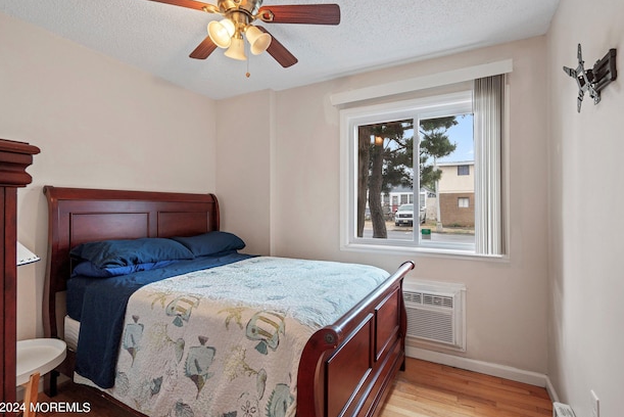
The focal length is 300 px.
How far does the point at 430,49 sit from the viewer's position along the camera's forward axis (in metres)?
2.44

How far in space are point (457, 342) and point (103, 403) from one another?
259 cm

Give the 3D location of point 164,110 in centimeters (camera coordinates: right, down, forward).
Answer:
(-147, -98, 306)

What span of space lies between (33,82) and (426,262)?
3279mm

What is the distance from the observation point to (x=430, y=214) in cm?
273

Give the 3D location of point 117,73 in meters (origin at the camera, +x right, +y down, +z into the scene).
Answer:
(-1.69, -1.18, 2.67)

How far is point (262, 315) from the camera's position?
1402mm

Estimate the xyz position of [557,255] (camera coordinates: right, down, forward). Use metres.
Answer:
(1.61, 0.30, 1.97)

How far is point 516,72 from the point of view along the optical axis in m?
2.26

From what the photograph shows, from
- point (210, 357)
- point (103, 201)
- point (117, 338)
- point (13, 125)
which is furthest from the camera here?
point (103, 201)

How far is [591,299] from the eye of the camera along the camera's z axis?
1403 mm

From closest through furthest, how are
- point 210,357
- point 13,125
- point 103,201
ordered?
1. point 210,357
2. point 13,125
3. point 103,201

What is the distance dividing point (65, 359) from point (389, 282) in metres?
2.24

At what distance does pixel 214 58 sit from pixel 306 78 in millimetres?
876

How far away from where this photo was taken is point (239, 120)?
3.50 meters

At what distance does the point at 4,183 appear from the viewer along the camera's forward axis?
1.45 feet

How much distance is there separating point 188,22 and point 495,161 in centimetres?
245

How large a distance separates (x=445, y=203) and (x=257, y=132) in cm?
208

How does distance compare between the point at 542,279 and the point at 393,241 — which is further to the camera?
the point at 393,241

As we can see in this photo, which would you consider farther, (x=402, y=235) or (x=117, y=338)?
(x=402, y=235)

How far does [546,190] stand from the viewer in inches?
84.9

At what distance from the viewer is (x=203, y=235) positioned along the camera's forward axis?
10.0ft

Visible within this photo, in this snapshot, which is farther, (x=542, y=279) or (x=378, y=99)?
(x=378, y=99)
